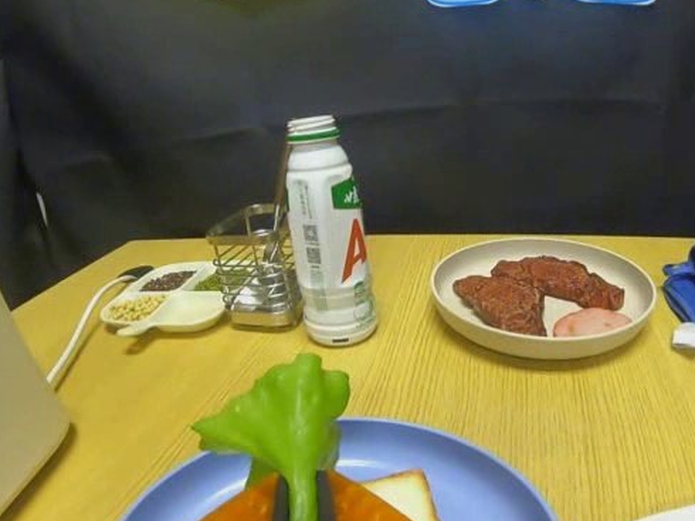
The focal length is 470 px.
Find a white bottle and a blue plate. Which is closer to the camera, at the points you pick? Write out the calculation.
White bottle: at (329, 242), depth ≈ 34.8 cm
Blue plate: at (498, 510), depth ≈ 18.0 cm
Comparison: 18.0 < 34.8
Closer to the camera: blue plate
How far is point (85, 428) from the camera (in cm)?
31.5
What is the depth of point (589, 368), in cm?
29.2
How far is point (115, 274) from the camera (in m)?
0.63
